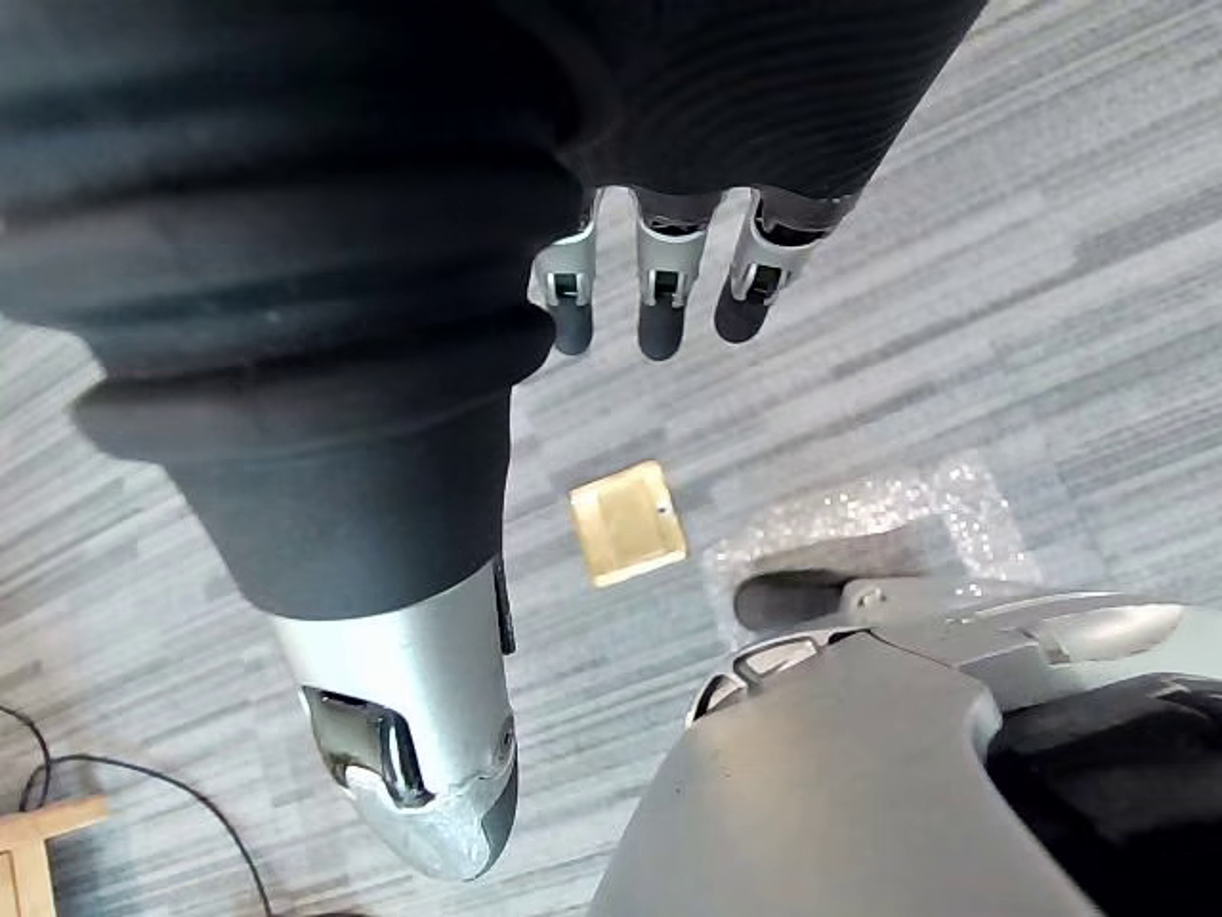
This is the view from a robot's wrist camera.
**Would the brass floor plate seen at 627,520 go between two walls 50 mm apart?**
No

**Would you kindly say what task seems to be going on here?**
The robotic hand seems to be reaching down towards items on the floor, perhaps to pick one up.

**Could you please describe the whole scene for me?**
A robotic hand with black and silver parts is held above a floor with a grey, streaky wood-like pattern. Below it lie a small yellowish, roughly square object and a piece of clear, shiny, bubbly-looking material. At the lower left there are a dark cable and part of a light wooden object.

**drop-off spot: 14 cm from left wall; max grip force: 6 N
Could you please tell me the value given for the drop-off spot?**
14 cm from the left wall.

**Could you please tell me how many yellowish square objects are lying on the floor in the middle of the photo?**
Just one.

